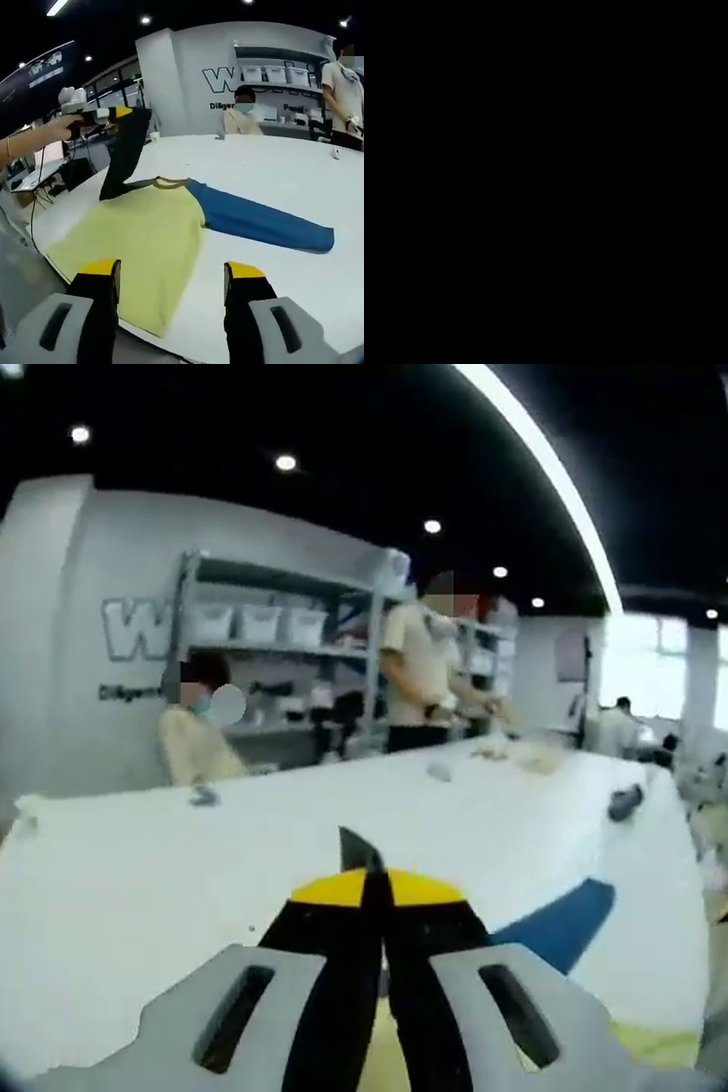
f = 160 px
The distance from the camera to the raglan shirt at (143, 234) is 342 mm.
Measured from the camera, the closer of pixel (155, 135) and pixel (35, 242) is pixel (35, 242).
Measured from the camera, pixel (228, 124) sits behind pixel (252, 143) by 573 mm.
